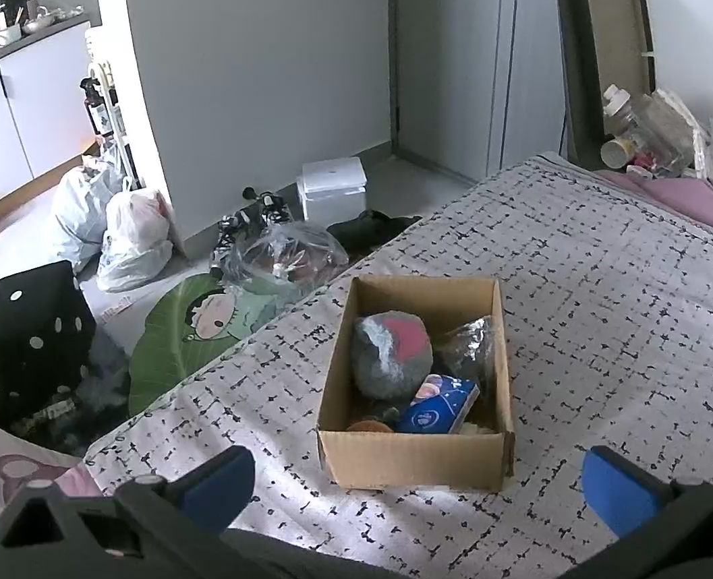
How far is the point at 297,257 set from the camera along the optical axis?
1.399 meters

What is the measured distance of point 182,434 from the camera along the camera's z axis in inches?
19.04

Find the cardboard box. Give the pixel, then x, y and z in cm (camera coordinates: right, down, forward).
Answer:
(416, 460), at (4.6, 13.5, 38.0)

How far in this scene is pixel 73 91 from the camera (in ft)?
6.496

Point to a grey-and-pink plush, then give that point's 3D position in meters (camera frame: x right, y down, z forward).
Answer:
(390,354), at (0.030, 0.057, 0.444)

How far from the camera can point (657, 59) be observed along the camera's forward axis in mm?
1012

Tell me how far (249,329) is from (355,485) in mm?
881

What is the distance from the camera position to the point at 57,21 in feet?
5.951

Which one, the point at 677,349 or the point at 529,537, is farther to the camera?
the point at 677,349

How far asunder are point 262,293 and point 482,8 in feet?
3.510

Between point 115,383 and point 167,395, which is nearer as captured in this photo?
point 167,395

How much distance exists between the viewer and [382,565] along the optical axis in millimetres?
372

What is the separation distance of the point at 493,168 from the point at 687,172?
838 millimetres

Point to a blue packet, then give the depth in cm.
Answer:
[436,410], 42.2 cm

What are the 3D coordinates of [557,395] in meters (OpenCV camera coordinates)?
(0.209, 0.110, 0.487)

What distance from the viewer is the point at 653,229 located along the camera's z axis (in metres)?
0.684

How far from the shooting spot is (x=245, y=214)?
150.0 centimetres

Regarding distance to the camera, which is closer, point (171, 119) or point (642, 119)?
point (642, 119)

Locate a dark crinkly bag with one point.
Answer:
[469, 345]

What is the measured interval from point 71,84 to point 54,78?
94 millimetres

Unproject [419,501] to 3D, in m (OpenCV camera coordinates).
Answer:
(0.053, 0.190, 0.421)
